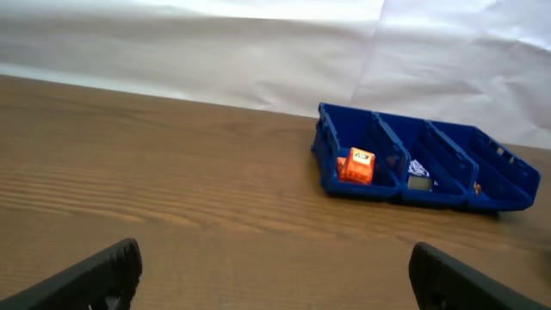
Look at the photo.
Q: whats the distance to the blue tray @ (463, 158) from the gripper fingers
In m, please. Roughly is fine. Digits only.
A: 0.41
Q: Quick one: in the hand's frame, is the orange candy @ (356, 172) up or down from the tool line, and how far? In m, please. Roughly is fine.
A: down 0.12
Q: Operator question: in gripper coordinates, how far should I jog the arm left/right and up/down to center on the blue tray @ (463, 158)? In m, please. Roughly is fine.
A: right 0.26, then down 0.11
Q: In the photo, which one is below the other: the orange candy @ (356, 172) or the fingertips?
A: the fingertips
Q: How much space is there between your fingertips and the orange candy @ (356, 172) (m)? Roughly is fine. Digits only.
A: 0.31
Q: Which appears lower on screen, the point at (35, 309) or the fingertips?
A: the point at (35, 309)
